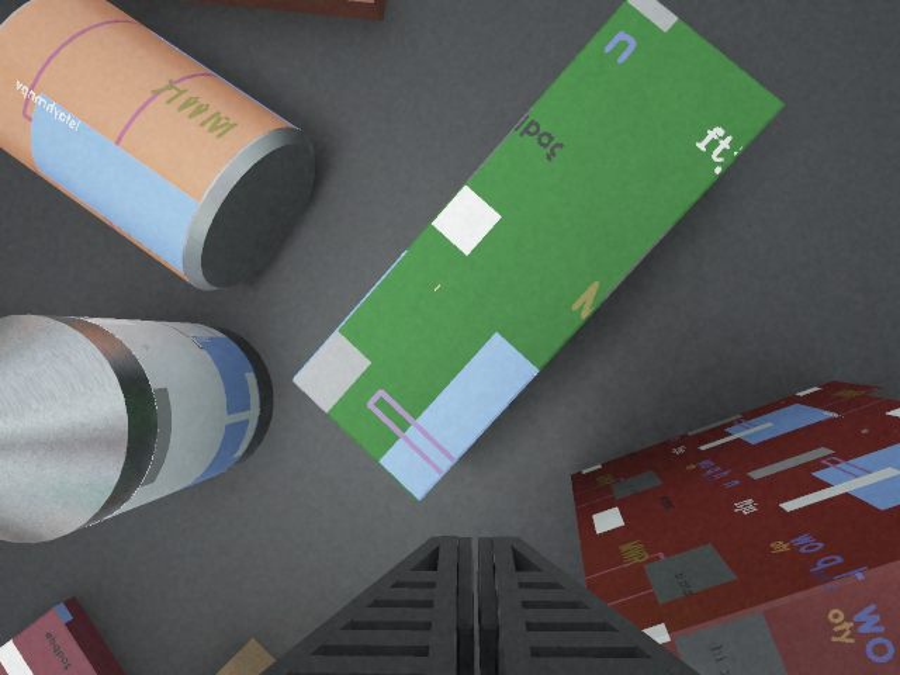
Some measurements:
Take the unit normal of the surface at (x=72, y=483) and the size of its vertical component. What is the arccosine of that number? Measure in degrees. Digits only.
55
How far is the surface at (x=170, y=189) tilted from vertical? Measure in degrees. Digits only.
80
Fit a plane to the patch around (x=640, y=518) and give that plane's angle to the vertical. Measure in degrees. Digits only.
0
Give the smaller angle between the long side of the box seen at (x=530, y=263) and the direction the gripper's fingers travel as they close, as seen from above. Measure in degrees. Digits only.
48
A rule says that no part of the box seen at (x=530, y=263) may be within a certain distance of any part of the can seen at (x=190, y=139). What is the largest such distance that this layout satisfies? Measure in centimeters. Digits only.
5.8
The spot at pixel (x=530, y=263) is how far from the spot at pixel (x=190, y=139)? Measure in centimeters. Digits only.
12.6
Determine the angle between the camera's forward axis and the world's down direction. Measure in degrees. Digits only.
8
